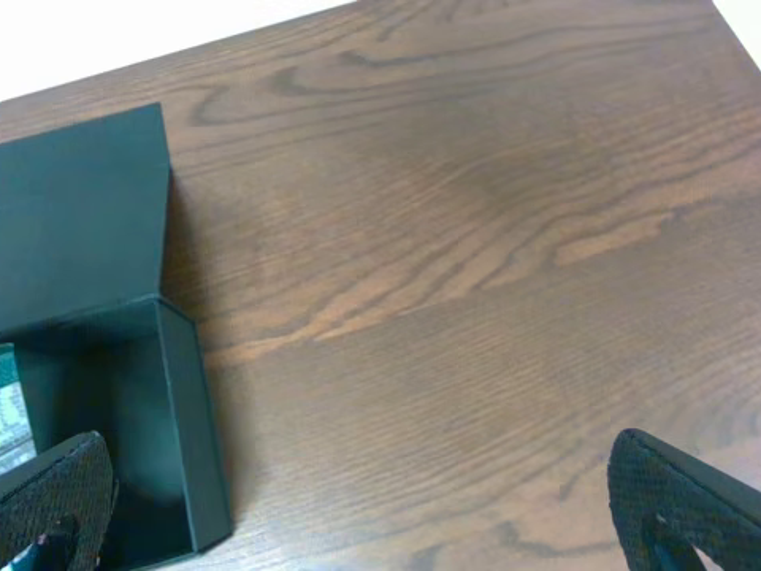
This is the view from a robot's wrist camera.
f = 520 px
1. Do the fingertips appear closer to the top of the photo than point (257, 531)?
yes
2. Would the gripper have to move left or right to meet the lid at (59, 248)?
left
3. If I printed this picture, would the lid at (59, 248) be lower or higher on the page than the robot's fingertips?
higher
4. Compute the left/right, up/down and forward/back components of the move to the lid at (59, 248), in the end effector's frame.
0.251 meters left, 0.083 meters down, 0.334 meters forward
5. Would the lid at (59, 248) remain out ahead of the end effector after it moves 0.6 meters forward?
no
